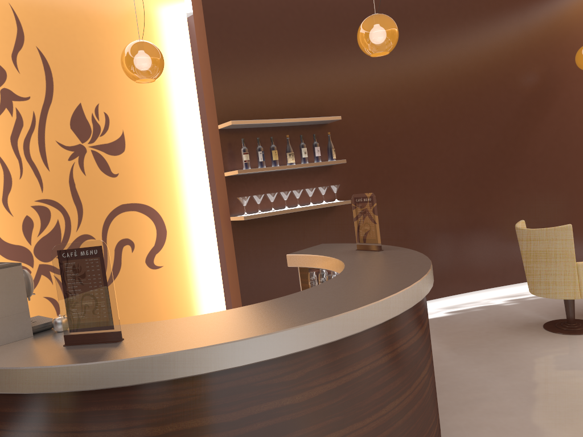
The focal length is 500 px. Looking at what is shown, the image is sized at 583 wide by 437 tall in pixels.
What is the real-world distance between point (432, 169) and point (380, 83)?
116cm

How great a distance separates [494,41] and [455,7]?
0.63 m

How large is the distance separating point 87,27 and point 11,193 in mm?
1693

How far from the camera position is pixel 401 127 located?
5748 mm

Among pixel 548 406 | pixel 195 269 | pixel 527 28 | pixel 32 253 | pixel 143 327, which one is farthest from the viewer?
pixel 527 28

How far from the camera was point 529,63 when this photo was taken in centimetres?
608

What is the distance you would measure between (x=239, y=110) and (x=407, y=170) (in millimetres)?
2107

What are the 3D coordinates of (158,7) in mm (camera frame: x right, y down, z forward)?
(-1368, -2170, 5194)

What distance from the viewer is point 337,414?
2070mm

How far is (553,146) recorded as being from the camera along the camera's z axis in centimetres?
617

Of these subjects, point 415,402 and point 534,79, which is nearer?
point 415,402

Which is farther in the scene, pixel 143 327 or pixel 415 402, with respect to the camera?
pixel 415 402

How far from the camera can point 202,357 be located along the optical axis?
1808 mm

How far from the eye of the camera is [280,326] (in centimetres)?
195

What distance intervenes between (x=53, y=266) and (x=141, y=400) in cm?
67

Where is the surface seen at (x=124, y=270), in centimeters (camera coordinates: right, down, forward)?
(-159, 50, 483)

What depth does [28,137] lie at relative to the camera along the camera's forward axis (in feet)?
14.1

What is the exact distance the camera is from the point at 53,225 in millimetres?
4394

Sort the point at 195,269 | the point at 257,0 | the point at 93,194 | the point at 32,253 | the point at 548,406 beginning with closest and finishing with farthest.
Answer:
the point at 548,406 → the point at 32,253 → the point at 93,194 → the point at 257,0 → the point at 195,269

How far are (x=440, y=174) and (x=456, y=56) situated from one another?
1405 millimetres

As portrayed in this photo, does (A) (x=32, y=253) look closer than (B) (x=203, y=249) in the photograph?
Yes

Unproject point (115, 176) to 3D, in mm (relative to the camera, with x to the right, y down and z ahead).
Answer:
(-1672, -404, 4806)

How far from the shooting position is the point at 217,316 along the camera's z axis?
2244mm
